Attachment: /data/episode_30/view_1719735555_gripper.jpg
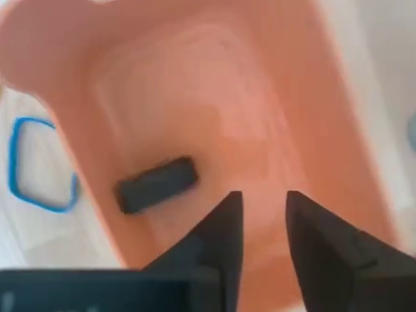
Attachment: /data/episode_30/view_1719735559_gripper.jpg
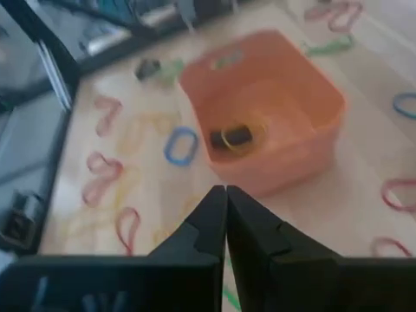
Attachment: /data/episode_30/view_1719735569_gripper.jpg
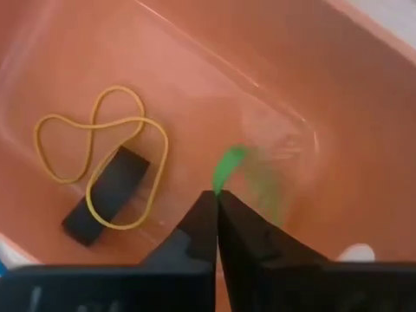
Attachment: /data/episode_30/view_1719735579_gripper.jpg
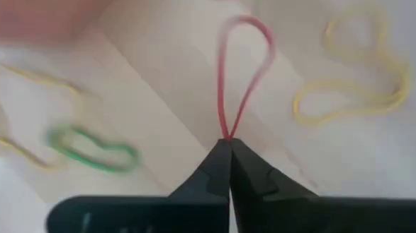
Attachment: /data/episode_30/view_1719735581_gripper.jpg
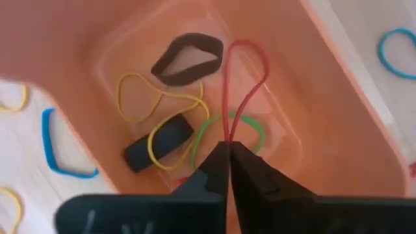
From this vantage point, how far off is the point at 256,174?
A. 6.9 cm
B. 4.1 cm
A. 6.9 cm

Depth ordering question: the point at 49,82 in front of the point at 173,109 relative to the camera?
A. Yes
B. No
A. Yes

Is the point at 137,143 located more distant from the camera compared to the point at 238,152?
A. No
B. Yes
B. Yes

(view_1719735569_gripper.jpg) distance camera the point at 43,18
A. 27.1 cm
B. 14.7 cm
B. 14.7 cm

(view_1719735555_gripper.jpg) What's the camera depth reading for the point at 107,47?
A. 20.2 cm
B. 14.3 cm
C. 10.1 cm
A. 20.2 cm

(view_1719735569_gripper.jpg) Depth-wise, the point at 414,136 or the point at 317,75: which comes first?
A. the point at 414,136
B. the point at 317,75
A. the point at 414,136

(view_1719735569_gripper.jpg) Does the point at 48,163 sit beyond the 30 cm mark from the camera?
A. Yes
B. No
B. No

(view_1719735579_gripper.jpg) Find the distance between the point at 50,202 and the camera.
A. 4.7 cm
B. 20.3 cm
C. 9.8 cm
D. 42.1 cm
B. 20.3 cm

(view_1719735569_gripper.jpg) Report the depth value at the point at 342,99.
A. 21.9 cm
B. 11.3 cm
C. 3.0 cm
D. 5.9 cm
B. 11.3 cm

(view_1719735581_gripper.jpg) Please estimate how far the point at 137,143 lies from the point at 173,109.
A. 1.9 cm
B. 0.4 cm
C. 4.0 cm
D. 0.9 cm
C. 4.0 cm

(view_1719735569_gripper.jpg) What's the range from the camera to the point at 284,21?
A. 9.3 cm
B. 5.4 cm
A. 9.3 cm

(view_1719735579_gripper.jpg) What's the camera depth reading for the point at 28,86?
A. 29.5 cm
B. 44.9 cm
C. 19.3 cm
C. 19.3 cm

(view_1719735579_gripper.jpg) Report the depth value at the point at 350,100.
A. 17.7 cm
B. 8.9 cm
A. 17.7 cm

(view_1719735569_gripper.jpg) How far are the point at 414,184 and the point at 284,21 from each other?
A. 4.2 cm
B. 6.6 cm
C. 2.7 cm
B. 6.6 cm

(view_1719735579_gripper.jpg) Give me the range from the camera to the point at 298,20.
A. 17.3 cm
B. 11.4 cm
A. 17.3 cm

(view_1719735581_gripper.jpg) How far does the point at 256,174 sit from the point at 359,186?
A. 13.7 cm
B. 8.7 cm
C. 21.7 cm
B. 8.7 cm

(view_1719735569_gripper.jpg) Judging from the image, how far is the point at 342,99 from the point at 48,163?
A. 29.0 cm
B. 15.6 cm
B. 15.6 cm

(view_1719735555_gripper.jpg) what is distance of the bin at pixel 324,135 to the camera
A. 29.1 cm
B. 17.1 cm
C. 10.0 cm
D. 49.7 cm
B. 17.1 cm

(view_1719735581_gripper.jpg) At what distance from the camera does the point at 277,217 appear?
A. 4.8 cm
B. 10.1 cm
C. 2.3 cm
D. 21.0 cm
A. 4.8 cm

